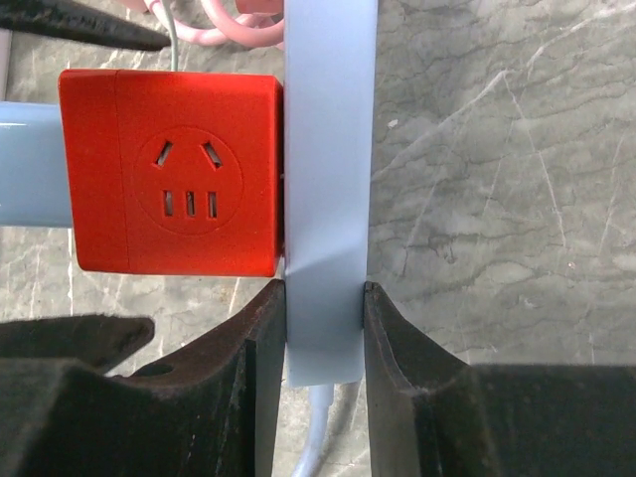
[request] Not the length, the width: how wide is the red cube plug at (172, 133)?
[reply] 5.9 centimetres
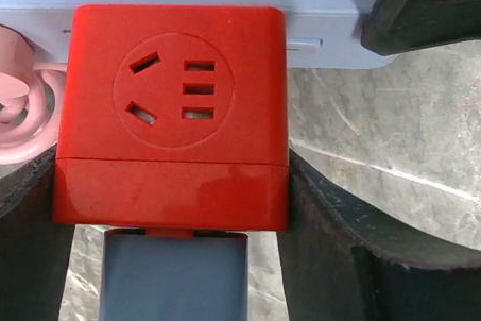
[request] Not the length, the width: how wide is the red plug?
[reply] 5.7 centimetres
